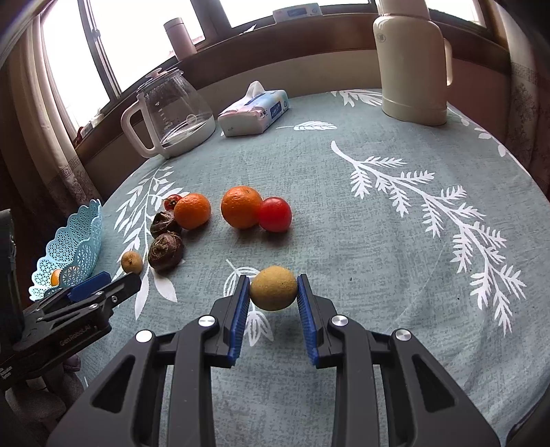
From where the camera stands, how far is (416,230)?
137 millimetres

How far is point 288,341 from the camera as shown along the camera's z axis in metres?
0.116

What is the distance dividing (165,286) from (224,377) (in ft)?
0.346

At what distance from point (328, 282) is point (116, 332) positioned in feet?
0.666

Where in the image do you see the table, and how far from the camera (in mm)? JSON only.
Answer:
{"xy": [378, 241], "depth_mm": 143}

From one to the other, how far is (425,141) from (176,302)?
335mm

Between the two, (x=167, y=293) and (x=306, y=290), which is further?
(x=167, y=293)

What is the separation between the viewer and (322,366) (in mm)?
64

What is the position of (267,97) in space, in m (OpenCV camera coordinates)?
(-0.012, -0.248, 0.350)

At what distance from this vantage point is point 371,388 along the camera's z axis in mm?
42

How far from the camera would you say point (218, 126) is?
1.542 ft

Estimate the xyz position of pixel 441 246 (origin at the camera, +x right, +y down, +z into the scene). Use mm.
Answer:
(125, 14, 120)

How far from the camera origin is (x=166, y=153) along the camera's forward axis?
16.29 inches

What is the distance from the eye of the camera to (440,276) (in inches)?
4.23

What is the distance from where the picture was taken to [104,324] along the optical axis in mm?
92

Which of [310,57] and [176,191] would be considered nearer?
[176,191]

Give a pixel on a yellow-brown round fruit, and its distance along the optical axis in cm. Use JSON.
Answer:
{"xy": [273, 289], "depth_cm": 11.0}

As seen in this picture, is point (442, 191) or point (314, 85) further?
point (314, 85)

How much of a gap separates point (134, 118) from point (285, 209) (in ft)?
2.480
